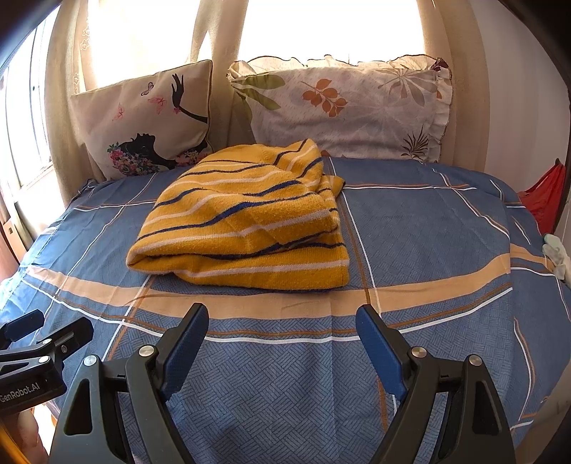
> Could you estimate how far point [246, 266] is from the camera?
6.7 inches
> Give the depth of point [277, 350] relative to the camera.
5.3 inches
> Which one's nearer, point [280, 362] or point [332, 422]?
point [332, 422]
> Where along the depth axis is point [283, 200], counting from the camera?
6.3 inches
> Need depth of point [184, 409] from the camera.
3.8 inches
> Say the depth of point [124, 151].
14.1 inches
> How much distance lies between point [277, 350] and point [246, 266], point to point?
2.7 inches
